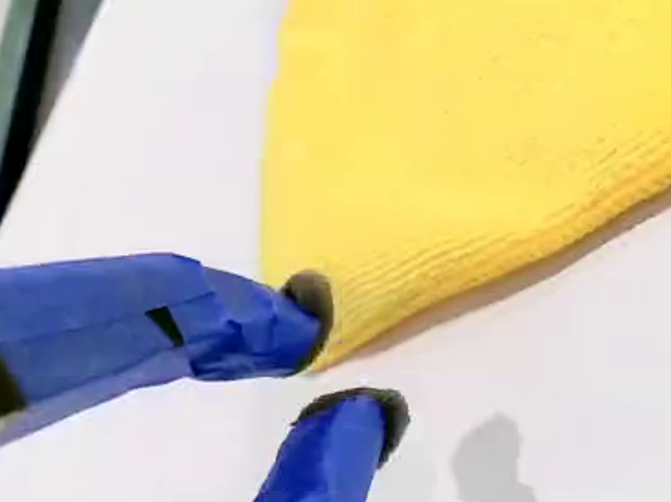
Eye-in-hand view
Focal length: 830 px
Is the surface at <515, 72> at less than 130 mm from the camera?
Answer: No.
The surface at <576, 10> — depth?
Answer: 196 mm.
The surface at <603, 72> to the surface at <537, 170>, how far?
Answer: 26 mm.
